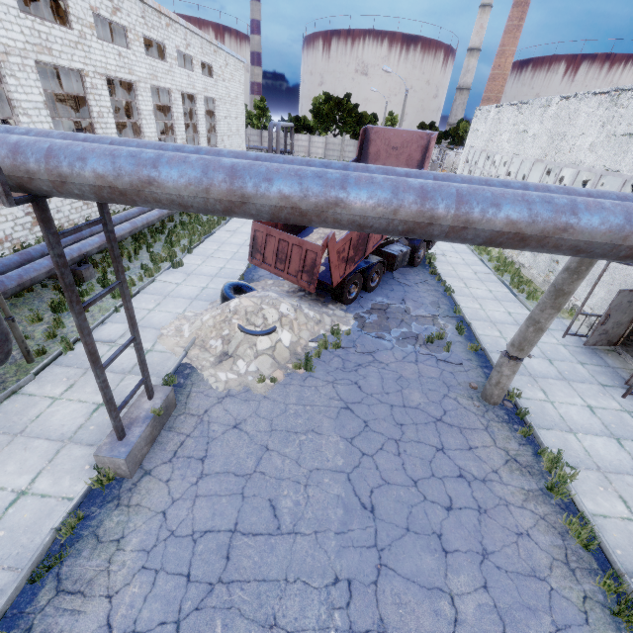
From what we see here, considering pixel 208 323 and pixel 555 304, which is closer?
pixel 555 304

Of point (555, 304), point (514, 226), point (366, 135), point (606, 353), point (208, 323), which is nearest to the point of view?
point (514, 226)

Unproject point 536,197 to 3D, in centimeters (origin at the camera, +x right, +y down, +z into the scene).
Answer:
(213, -115, 306)

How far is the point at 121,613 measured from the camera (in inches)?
166

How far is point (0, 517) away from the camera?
5.04 meters

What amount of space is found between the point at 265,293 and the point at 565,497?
8.92 metres

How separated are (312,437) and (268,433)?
0.94 meters

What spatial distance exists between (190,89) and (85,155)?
1174 inches

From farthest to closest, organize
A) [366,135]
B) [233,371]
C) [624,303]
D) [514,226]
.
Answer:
1. [366,135]
2. [624,303]
3. [233,371]
4. [514,226]

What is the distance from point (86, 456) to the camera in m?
6.02

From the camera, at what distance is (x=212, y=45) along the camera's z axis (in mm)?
29078

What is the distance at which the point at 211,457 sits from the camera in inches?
245

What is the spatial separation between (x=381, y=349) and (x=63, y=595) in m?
8.21

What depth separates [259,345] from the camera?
866cm

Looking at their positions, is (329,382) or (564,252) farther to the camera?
(329,382)

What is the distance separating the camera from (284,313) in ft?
31.4

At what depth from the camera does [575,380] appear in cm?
936

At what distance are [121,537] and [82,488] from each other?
1.16m

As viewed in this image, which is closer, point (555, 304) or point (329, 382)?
point (555, 304)

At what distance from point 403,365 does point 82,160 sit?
8.33m

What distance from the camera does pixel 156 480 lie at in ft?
18.9

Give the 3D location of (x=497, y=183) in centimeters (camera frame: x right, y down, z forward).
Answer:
(221, -163, 388)

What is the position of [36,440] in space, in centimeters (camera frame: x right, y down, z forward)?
(-548, 243, 618)
